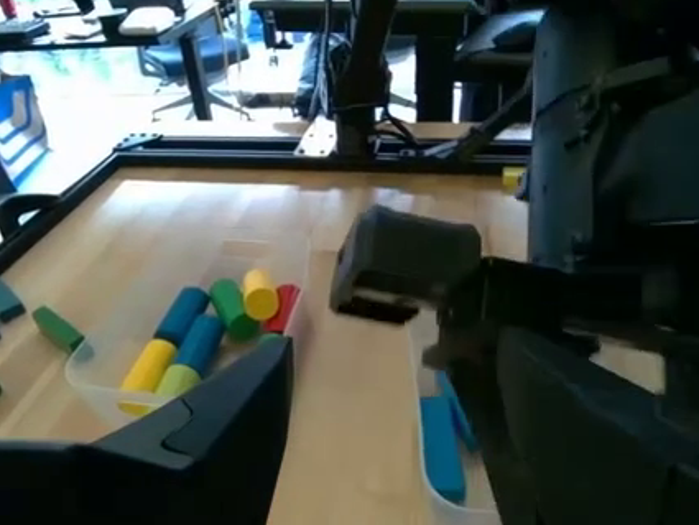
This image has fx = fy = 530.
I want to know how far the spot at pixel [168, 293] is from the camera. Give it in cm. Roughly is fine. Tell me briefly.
Somewhere near 55 centimetres.

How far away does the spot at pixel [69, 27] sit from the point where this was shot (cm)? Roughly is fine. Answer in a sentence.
Its depth is about 206 centimetres.

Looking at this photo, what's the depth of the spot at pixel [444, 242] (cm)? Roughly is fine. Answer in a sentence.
It's about 15 centimetres away.

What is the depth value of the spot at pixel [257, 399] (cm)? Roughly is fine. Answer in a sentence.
That's 7 centimetres.

